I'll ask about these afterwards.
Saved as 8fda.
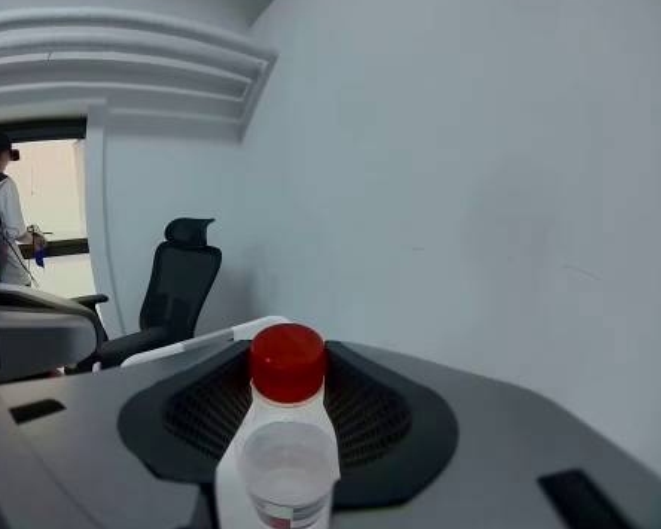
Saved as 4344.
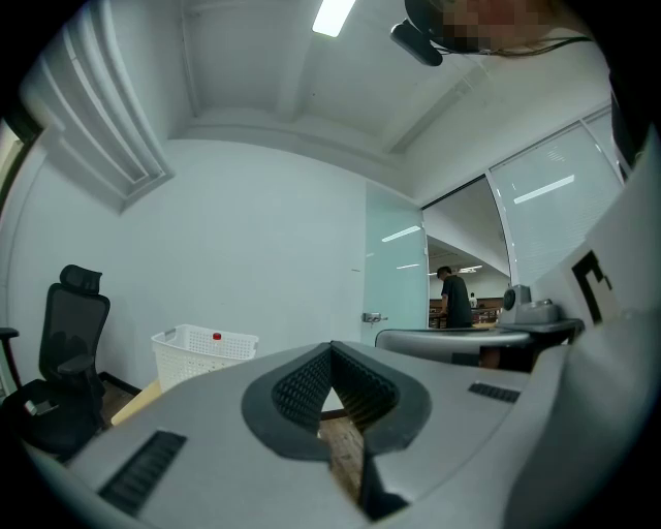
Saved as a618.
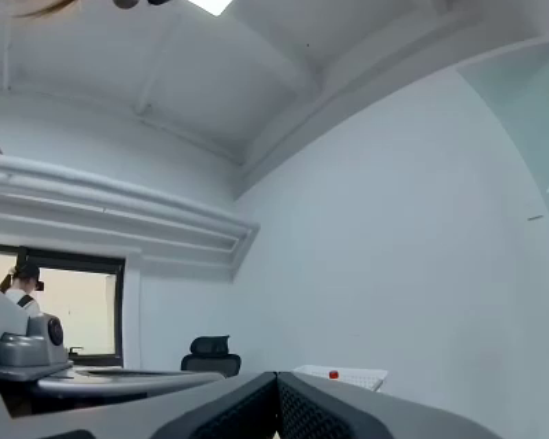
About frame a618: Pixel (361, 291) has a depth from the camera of 1114 millimetres.
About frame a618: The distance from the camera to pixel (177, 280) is 1711 millimetres.
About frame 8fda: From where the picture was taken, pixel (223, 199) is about 1405 millimetres away.
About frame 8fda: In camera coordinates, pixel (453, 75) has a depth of 472 millimetres.
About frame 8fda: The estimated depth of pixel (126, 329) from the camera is 1165 millimetres.
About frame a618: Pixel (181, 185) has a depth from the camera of 2028 millimetres.
